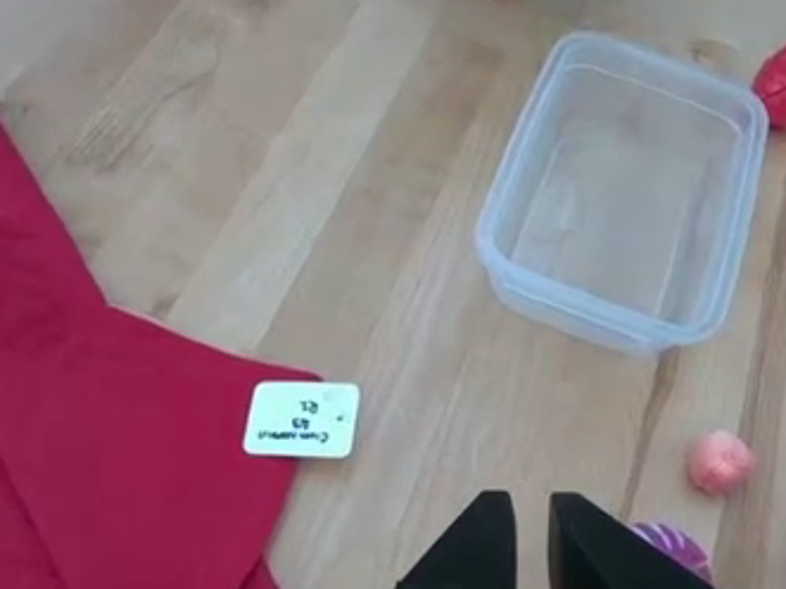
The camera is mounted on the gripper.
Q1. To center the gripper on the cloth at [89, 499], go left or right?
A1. left

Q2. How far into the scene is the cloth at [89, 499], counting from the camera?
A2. 0.316 m

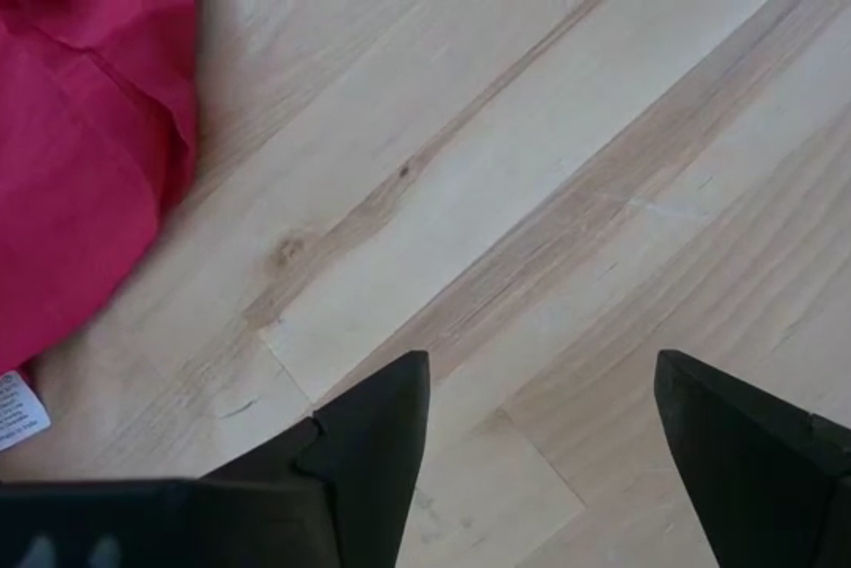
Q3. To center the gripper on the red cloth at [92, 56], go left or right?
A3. left

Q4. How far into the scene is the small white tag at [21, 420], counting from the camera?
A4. 0.214 m

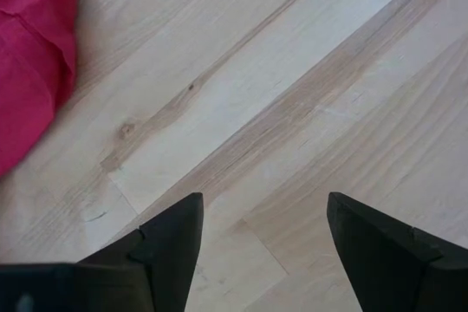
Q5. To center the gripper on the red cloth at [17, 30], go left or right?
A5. left

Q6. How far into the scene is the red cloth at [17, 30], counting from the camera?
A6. 0.179 m

